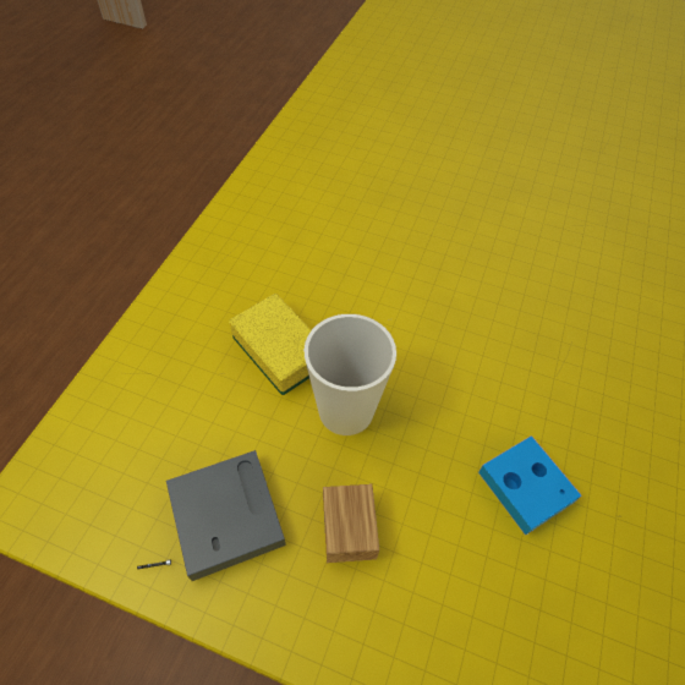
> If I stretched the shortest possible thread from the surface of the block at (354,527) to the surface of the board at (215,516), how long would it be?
About 3.3 cm
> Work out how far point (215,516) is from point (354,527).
About 11.3 cm
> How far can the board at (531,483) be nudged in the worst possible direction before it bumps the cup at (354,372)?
About 10.5 cm
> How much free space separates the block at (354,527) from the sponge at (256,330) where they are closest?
About 10.9 cm
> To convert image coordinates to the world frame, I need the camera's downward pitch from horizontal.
About 55 degrees
